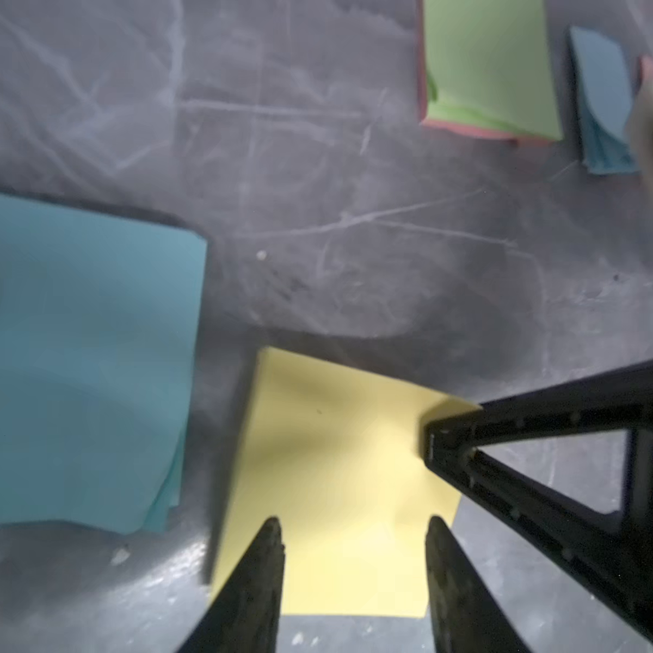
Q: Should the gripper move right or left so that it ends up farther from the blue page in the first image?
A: right
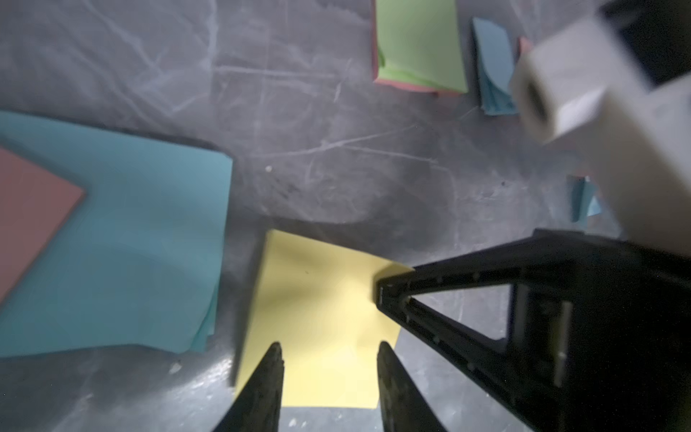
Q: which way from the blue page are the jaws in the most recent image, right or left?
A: right
